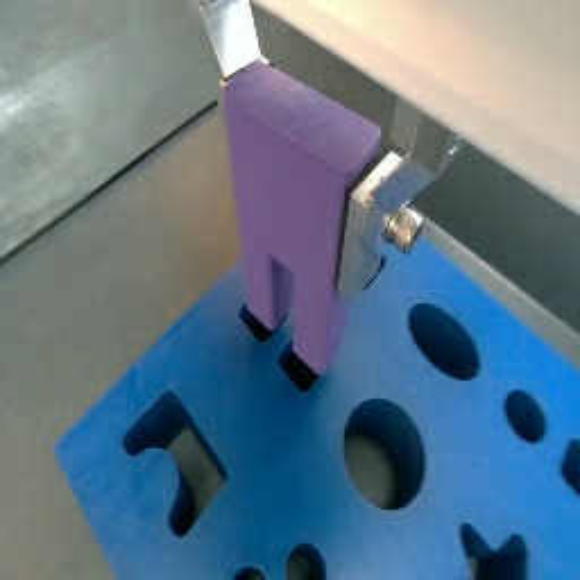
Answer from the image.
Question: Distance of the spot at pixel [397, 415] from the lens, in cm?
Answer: 20 cm

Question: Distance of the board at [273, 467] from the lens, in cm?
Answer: 18 cm

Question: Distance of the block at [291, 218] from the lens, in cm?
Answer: 13 cm

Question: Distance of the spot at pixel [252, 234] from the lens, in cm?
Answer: 16 cm

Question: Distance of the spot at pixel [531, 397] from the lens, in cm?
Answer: 20 cm

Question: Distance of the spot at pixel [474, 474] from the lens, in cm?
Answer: 18 cm

